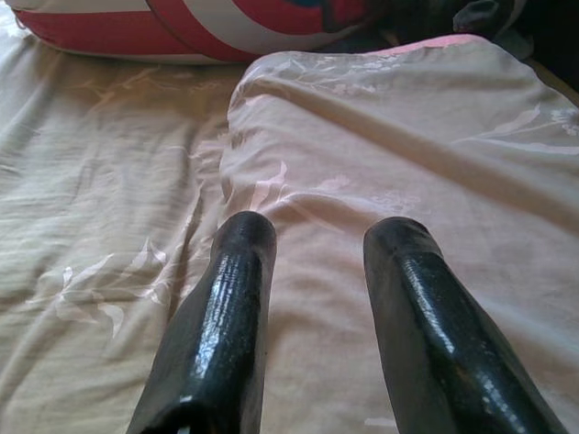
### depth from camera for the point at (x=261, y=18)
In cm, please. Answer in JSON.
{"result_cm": 53.7}

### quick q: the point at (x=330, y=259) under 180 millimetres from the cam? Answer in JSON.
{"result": false}

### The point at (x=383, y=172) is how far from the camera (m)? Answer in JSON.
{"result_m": 0.325}

